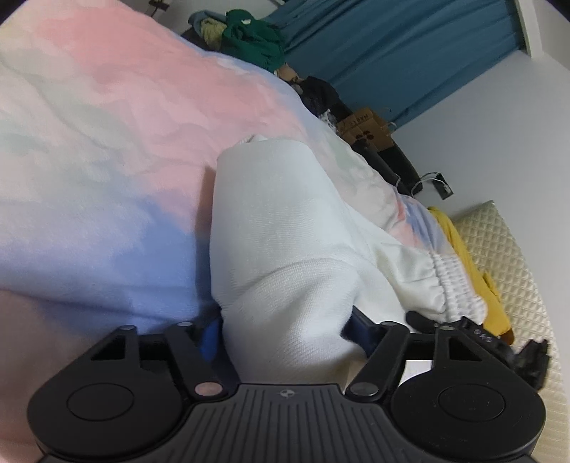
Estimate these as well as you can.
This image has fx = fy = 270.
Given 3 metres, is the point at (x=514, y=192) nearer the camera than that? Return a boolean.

True

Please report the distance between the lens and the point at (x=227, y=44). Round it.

0.9 metres

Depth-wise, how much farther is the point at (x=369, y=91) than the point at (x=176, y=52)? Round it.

1.4 metres

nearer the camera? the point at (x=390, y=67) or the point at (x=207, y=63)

The point at (x=207, y=63)

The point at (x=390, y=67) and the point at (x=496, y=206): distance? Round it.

1.2 metres

